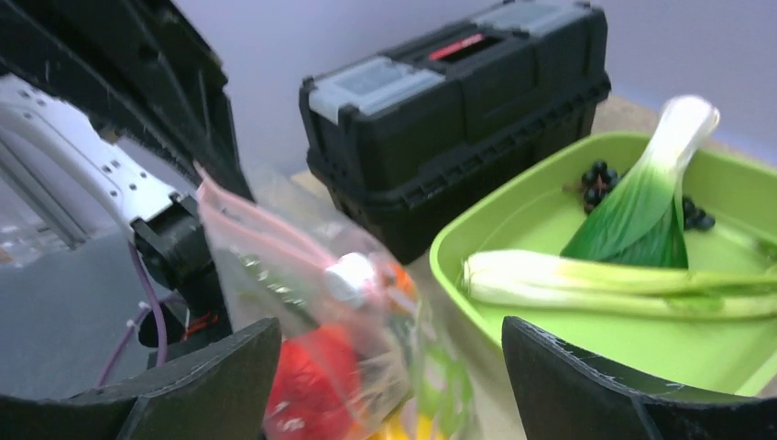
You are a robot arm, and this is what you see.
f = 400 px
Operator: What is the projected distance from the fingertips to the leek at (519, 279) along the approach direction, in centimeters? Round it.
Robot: 19
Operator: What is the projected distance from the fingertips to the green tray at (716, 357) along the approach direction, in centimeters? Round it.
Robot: 10
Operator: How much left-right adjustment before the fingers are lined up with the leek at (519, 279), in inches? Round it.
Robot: right by 5
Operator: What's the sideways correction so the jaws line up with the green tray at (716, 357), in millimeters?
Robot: right by 294
